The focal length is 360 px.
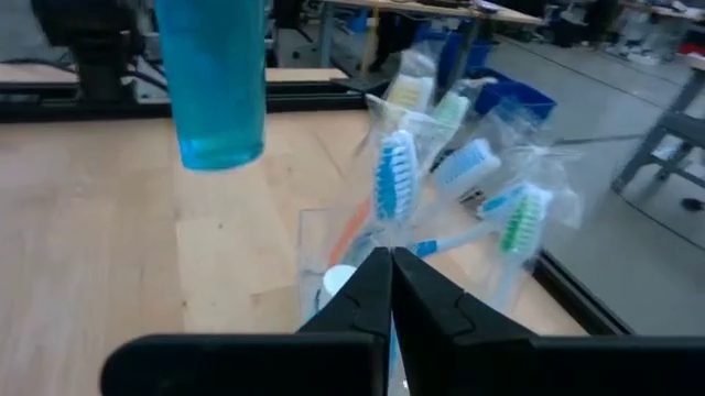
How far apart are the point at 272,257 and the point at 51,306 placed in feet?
0.507

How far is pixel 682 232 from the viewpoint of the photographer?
1.989 metres

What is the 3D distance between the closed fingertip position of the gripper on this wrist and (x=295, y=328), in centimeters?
17.6

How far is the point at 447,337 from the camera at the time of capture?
0.189ft

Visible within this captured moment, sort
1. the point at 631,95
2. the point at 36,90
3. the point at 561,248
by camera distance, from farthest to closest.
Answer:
the point at 631,95 > the point at 561,248 > the point at 36,90

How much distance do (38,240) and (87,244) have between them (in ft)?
0.123

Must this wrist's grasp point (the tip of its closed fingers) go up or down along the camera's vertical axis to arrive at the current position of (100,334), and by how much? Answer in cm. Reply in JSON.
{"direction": "down", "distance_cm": 7.1}

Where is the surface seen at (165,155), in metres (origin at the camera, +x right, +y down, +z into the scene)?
(-0.213, -0.049, 0.399)

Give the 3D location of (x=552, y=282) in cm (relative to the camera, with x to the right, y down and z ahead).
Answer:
(17.9, 7.5, 31.9)

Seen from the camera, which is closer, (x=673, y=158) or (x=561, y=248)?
(x=561, y=248)

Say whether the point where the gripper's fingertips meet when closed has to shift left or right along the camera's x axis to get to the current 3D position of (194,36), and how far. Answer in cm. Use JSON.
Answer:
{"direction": "left", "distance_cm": 6.0}

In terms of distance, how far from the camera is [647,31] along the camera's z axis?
4.864m

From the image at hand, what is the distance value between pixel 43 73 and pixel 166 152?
249mm

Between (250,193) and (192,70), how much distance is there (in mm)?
267

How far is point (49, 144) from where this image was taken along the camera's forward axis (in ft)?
1.248

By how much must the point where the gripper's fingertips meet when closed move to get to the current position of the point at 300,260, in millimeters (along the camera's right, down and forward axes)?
(-58, 35, 201)

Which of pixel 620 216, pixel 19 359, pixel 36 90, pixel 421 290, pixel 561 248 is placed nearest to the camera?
pixel 421 290

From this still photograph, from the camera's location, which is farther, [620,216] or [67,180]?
[620,216]

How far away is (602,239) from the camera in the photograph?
1828mm

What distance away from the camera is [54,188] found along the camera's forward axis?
33.1 centimetres

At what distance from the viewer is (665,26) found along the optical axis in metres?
4.788

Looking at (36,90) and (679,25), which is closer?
(36,90)

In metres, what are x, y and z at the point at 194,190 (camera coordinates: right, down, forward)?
(-0.162, -0.009, 0.360)

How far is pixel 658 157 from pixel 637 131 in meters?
1.195

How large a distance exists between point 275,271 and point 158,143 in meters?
0.239

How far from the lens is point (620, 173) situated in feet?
7.330

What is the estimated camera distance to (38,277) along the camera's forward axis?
258 millimetres
